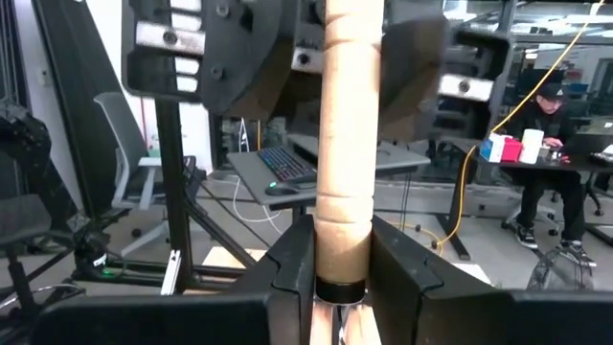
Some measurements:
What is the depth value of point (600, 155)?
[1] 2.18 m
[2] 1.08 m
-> 1
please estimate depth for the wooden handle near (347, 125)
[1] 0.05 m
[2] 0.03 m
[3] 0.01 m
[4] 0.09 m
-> 4
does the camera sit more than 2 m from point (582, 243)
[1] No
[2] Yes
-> 2
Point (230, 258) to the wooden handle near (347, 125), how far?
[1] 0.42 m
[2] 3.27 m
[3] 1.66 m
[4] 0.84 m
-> 4
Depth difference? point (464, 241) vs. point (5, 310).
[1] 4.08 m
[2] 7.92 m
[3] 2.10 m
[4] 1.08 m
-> 4
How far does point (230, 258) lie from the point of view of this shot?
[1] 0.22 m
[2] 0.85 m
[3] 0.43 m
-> 2
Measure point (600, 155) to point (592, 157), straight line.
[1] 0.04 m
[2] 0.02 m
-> 1
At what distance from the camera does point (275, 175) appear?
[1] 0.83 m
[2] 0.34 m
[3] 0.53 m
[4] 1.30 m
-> 4
